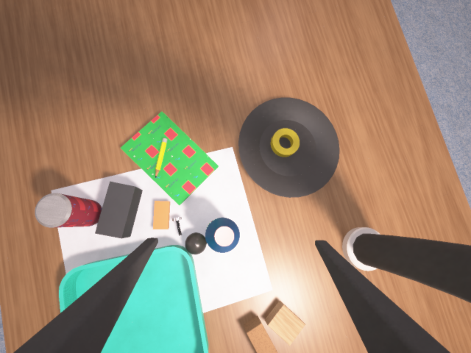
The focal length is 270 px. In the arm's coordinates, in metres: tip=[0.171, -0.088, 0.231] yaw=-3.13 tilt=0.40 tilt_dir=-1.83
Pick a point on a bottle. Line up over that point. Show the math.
Bottle: pixel (222, 234)
Where the gripper would land: (218, 229)
Gap right in the image ~ 0.007 m
Gap up in the image ~ -0.008 m
Image right, in the arm's axes = (cos(yaw), sin(yaw)) = (cos(-3.13), sin(-3.13)) = (-1.000, -0.012)
Image up, in the arm's axes = (-sin(yaw), cos(yaw)) = (0.012, -1.000)
Move = gap right * image right + gap up * image up = 0.007 * (-1.000, -0.012) + (-0.008) * (0.012, -1.000) = (-0.007, 0.008) m
Target = tip + move = (0.171, -0.088) + (-0.007, 0.008) = (0.164, -0.080) m
Distance to move = sqrt((-0.007)**2 + 0.008**2) = 0.011 m
Lined up already (within 0.02 m)? 0.011 < 0.02, so yes
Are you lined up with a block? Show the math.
Block: pixel (161, 215)
Where the gripper would land: (218, 229)
Gap right in the image ~ -0.110 m
Gap up in the image ~ 0.025 m
Image right, in the arm's axes = (cos(yaw), sin(yaw)) = (cos(-3.13), sin(-3.13)) = (-1.000, -0.012)
Image up, in the arm's axes = (-sin(yaw), cos(yaw)) = (0.012, -1.000)
Move = gap right * image right + gap up * image up = -0.110 * (-1.000, -0.012) + 0.025 * (0.012, -1.000) = (0.110, -0.024) m
Target = tip + move = (0.171, -0.088) + (0.110, -0.024) = (0.281, -0.112) m
Distance to move = sqrt(0.110**2 + (-0.024)**2) = 0.113 m
Lined up (within 0.02 m)? 0.113 >= 0.02, so no
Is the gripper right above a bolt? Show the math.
Bolt: pixel (178, 224)
Where the gripper would land: (218, 229)
Gap right in the image ~ -0.075 m
Gap up in the image ~ 0.006 m
Image right, in the arm's axes = (cos(yaw), sin(yaw)) = (cos(-3.13), sin(-3.13)) = (-1.000, -0.012)
Image up, in the arm's axes = (-sin(yaw), cos(yaw)) = (0.012, -1.000)
Move = gap right * image right + gap up * image up = -0.075 * (-1.000, -0.012) + 0.006 * (0.012, -1.000) = (0.075, -0.005) m
Target = tip + move = (0.171, -0.088) + (0.075, -0.005) = (0.246, -0.093) m
Distance to move = sqrt(0.075**2 + (-0.005)**2) = 0.075 m
Lined up (within 0.02 m)? 0.075 >= 0.02, so no
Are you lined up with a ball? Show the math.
Ball: pixel (196, 243)
Where the gripper would land: (218, 229)
Gap right in the image ~ -0.037 m
Gap up in the image ~ -0.030 m
Image right, in the arm's axes = (cos(yaw), sin(yaw)) = (cos(-3.13), sin(-3.13)) = (-1.000, -0.012)
Image up, in the arm's axes = (-sin(yaw), cos(yaw)) = (0.012, -1.000)
Move = gap right * image right + gap up * image up = -0.037 * (-1.000, -0.012) + (-0.030) * (0.012, -1.000) = (0.037, 0.030) m
Target = tip + move = (0.171, -0.088) + (0.037, 0.030) = (0.208, -0.058) m
Distance to move = sqrt(0.037**2 + 0.030**2) = 0.048 m
Lined up (within 0.02 m)? 0.048 >= 0.02, so no
